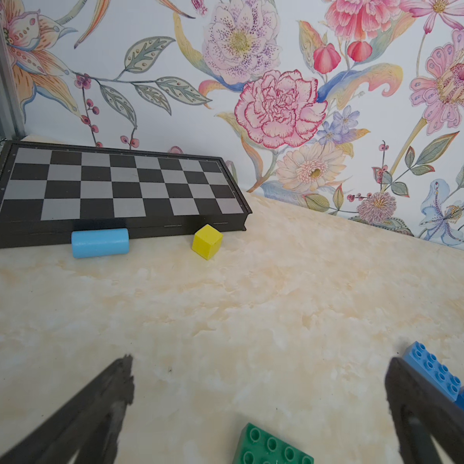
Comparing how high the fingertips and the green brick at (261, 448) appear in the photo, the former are higher.
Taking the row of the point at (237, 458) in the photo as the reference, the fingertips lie above it.
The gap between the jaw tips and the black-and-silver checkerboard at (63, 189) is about 34.6 cm.
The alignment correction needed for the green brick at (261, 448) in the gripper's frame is 0.2 cm right and 16.1 cm down.
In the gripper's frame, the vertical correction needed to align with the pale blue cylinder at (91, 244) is 6.2 cm down.
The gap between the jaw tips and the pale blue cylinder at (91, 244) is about 27.9 cm.
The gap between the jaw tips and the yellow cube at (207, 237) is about 27.0 cm.
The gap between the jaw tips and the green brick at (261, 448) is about 16.9 cm.
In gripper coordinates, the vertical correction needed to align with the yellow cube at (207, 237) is 8.4 cm down.
